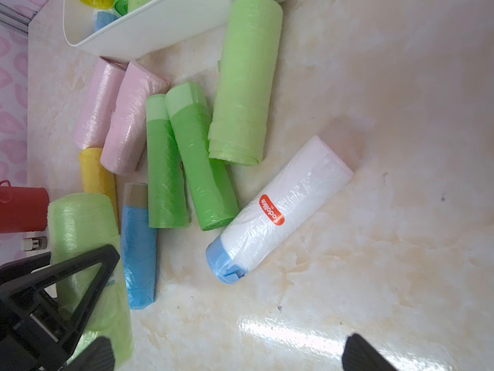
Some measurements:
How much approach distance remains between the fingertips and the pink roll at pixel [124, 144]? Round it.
0.28m
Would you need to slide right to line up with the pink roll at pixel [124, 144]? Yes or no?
No
